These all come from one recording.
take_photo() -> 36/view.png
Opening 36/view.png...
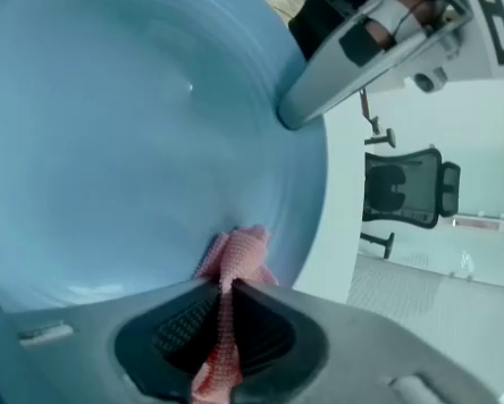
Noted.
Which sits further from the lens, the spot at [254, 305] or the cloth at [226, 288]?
the cloth at [226, 288]

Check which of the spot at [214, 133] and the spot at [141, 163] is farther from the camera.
the spot at [214, 133]

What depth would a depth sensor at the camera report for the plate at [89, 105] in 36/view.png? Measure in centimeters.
6.0 centimeters

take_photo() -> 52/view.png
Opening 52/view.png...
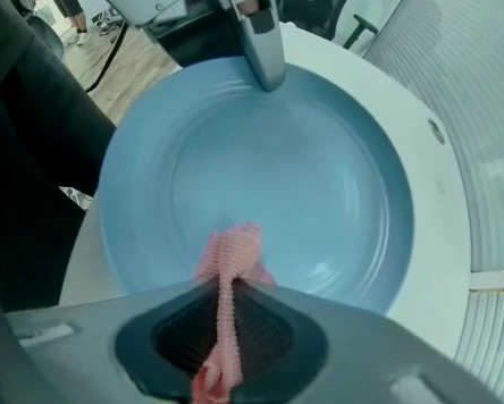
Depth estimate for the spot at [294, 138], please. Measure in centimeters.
16.1 centimeters

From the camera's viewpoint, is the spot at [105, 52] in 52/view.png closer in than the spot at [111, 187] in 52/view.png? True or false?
false

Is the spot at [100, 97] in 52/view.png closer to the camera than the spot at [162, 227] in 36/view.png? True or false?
false

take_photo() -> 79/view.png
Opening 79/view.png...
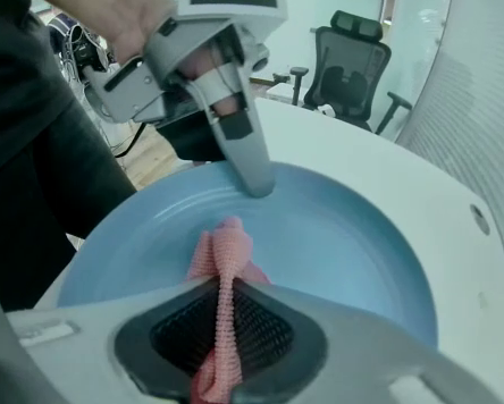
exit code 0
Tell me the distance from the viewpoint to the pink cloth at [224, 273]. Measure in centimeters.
10.7 centimeters

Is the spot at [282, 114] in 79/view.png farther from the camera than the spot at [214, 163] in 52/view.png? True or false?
true

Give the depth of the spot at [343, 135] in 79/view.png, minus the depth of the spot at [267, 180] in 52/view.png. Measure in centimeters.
11.6 centimeters

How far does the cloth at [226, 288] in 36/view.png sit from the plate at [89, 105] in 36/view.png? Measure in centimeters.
13.7 centimeters

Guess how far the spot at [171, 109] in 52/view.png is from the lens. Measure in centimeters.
11.8 centimeters

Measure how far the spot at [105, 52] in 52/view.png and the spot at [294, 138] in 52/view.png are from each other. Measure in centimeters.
209.4 centimeters

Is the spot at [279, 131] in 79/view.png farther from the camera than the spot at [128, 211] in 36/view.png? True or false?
true

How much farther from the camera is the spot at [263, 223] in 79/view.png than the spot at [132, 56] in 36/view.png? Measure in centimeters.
8.4 centimeters

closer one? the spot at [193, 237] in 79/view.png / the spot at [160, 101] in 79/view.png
the spot at [160, 101] in 79/view.png

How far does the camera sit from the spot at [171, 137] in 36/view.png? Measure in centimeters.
9.0 centimeters

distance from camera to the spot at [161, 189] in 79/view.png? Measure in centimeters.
12.6 centimeters

